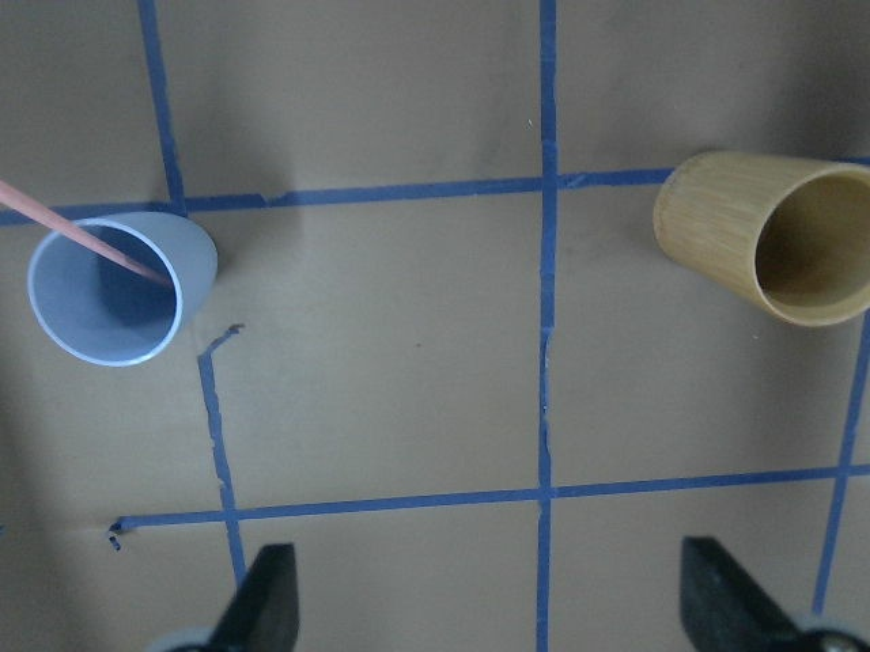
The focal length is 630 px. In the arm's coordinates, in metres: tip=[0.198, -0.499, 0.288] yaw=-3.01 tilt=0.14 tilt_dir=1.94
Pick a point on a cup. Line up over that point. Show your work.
Cup: pixel (109, 292)
Where the gripper would land: (441, 307)
Offset right in the image ≈ -0.203 m
Offset up in the image ≈ 0.026 m
Image right, in the arm's axes = (cos(yaw), sin(yaw)) = (cos(-3.01), sin(-3.01)) = (-0.991, -0.131)
Image up, in the arm's axes = (-sin(yaw), cos(yaw)) = (0.131, -0.991)
Move = offset right × image right + offset up × image up = -0.203 × (-0.991, -0.131) + 0.026 × (0.131, -0.991) = (0.205, 0.001) m
New position = tip + move = (0.198, -0.499) + (0.205, 0.001) = (0.403, -0.498) m
Distance to move = √(0.205² + 0.001²) = 0.205 m
Lined up already (within 0.02 m)? 0.205 ≥ 0.02, so no
